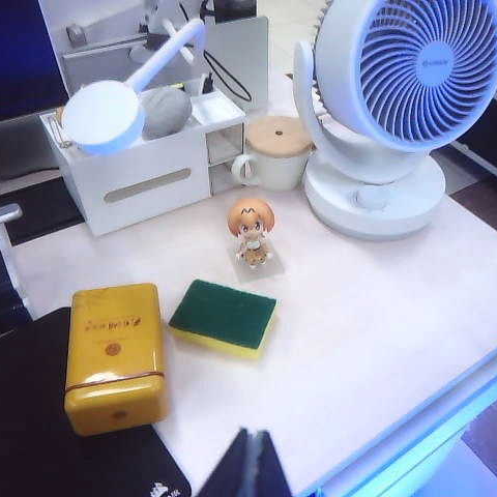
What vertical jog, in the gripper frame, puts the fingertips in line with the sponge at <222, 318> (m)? The gripper should go 0.240 meters down.
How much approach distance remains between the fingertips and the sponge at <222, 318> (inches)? 14.0 inches ahead.
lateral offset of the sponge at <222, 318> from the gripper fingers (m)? 0.081 meters to the left, approximately.
